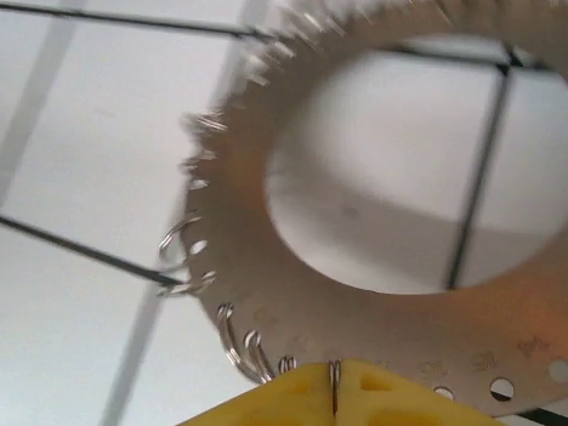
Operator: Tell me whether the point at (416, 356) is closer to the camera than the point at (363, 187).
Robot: yep
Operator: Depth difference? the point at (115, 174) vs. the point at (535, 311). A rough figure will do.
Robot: roughly 8 cm
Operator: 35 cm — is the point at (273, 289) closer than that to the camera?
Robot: yep
